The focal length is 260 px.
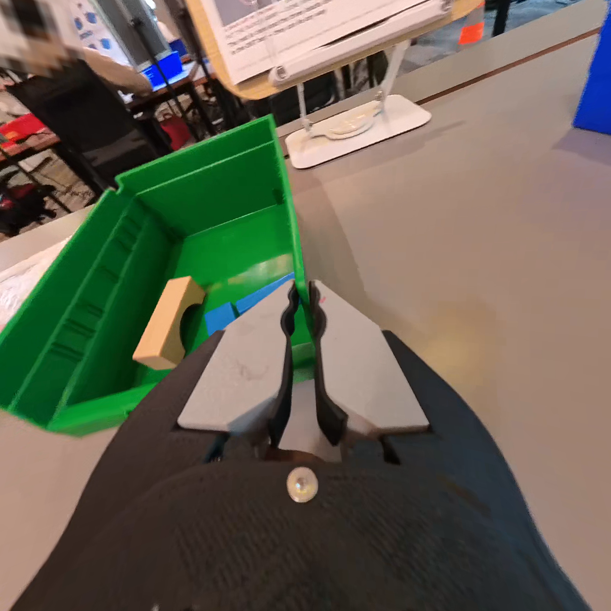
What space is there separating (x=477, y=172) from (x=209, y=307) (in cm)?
33.7

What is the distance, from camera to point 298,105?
1.629 metres

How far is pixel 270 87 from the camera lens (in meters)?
0.322

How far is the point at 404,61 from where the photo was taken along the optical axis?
9.689 ft

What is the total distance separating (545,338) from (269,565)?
8.47 inches

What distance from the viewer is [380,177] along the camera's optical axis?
34.3cm

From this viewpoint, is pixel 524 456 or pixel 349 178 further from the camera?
pixel 349 178

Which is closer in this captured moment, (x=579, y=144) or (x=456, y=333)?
(x=456, y=333)

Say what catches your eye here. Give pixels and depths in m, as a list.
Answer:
- tan arch block [165,325]: 0.228 m
- grey table [463,248]: 0.236 m
- green bin [205,185]: 0.324 m

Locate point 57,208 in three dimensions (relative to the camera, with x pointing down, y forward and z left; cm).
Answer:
(-116.5, 308.2, 298.2)

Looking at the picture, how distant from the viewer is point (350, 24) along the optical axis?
28.9 cm

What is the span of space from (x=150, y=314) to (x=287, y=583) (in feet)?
0.989

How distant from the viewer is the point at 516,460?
14.1cm

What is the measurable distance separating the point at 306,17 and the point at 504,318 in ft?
1.222

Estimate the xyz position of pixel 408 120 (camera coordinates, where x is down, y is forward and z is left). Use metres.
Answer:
(-0.293, 0.407, -0.164)

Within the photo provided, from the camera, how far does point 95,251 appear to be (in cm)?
25.2

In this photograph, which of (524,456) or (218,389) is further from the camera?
(524,456)

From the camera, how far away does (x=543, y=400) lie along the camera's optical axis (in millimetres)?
154
